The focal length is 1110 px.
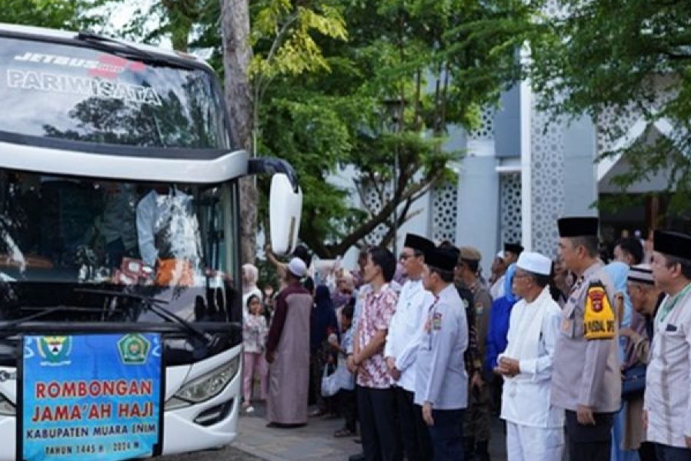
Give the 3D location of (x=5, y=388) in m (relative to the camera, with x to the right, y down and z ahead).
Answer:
(-2.32, 1.08, 7.61)

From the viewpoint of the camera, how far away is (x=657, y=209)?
1767 centimetres

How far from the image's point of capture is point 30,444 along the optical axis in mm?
7662

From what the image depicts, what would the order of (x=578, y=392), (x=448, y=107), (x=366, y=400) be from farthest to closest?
(x=448, y=107)
(x=366, y=400)
(x=578, y=392)

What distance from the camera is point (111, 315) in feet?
26.7

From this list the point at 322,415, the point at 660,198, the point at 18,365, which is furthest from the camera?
the point at 660,198

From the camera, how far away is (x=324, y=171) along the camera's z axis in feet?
68.3

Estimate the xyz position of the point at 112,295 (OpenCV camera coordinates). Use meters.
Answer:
(-1.71, 0.48, 8.18)

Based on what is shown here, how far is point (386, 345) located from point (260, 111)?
11.0 m

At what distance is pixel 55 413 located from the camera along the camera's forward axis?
7.76m

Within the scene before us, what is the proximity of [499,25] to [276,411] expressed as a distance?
5.67 meters

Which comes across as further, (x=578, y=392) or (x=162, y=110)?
(x=162, y=110)

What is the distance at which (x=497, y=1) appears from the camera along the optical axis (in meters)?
14.2

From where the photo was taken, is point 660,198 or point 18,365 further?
point 660,198

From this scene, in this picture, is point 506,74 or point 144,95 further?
point 506,74

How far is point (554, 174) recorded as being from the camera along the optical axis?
24.1 metres

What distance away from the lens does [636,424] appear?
7685 millimetres

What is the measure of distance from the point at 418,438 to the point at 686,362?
110 inches

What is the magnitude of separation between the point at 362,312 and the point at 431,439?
1.47 meters

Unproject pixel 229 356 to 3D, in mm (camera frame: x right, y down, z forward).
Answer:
(-906, 987, 8693)

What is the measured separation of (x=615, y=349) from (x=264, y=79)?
1033 centimetres

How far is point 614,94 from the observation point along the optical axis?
11.6 metres

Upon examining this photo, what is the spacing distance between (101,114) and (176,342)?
6.19 feet
